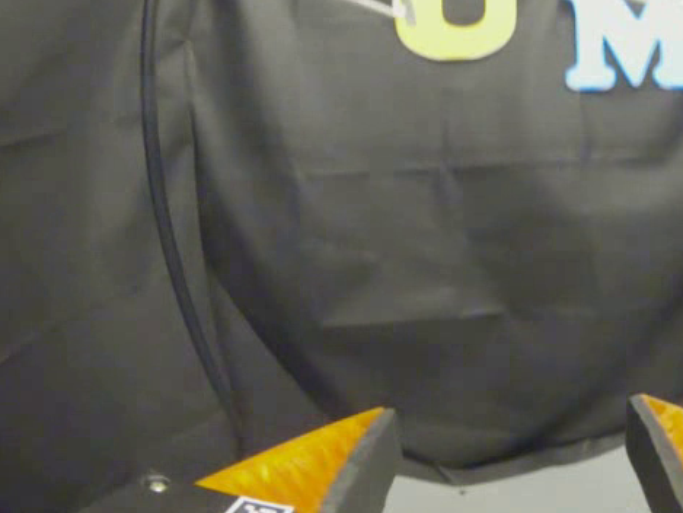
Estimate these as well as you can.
Input: If I drew a straight line from the spot at 557,347 to the spot at 543,194, how long would it be, in m? Roughly is fine.
Output: About 0.37 m.
Input: For this image, determine the depth of the spot at 597,338. Give it in m. Roughly is fine.
Output: About 0.84 m.
Input: Tell me how far into the scene the spot at 543,194 sits, measured from the camera. Give it in m. Roughly is fine.
Output: About 0.77 m.
Input: Depth of the spot at 459,282 from the viewer, in m? Roughly is fine.
Output: About 0.86 m.
